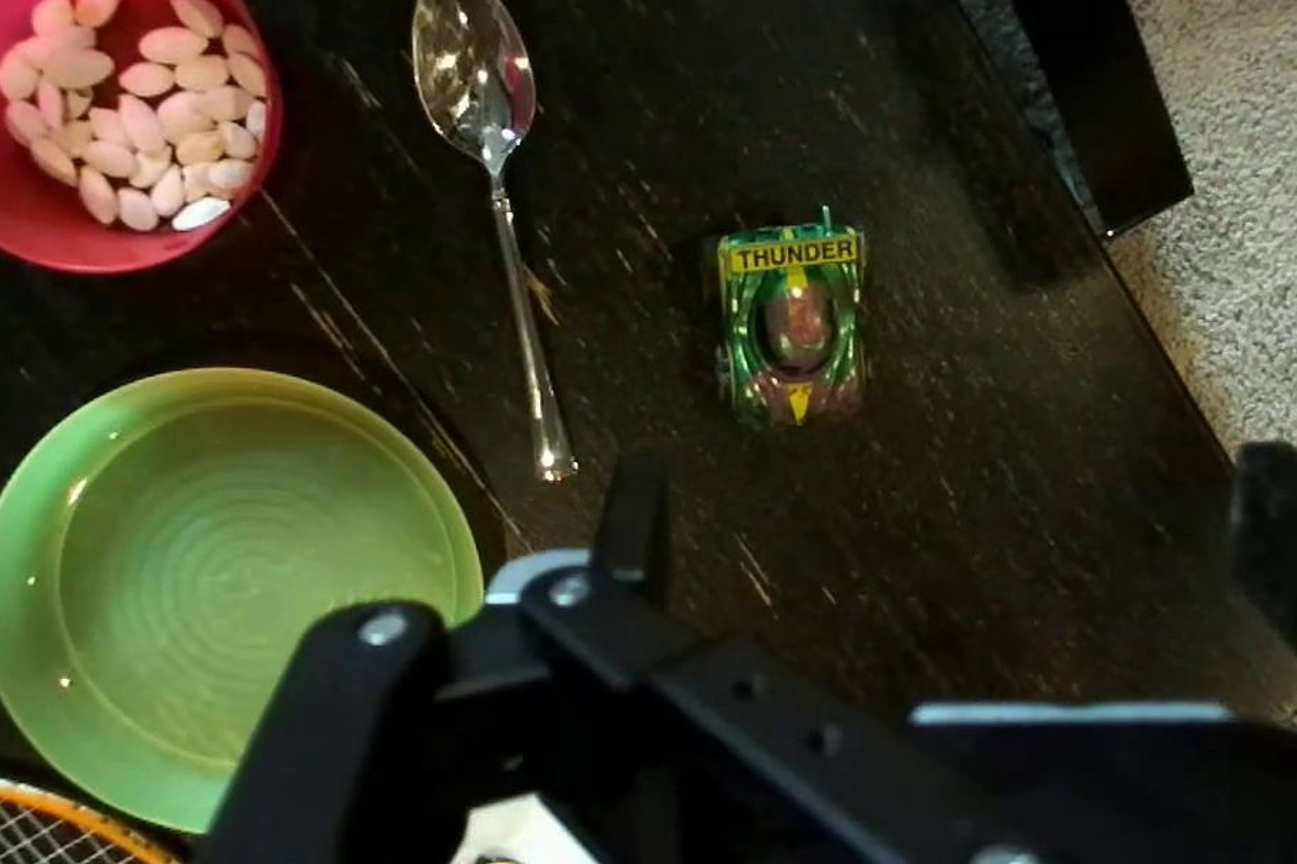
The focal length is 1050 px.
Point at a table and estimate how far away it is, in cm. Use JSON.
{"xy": [1008, 422], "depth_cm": 43.9}
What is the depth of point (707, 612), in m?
0.437
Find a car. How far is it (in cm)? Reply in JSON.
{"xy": [793, 327], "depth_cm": 37.9}
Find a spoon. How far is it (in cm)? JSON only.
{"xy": [519, 280], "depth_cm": 40.8}
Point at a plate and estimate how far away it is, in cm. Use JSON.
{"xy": [225, 551], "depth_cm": 41.3}
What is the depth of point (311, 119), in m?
0.397
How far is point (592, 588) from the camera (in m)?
0.116
